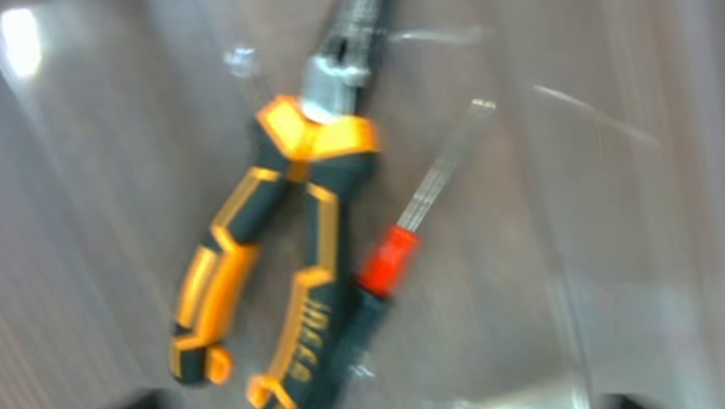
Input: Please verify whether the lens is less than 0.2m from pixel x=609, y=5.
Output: Yep
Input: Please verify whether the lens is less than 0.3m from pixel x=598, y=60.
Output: Yep
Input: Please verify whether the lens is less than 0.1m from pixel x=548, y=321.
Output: Nope
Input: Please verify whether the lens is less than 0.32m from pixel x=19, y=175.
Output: Yep
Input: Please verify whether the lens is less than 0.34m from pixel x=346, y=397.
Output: Yep
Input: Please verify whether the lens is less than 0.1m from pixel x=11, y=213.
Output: Nope
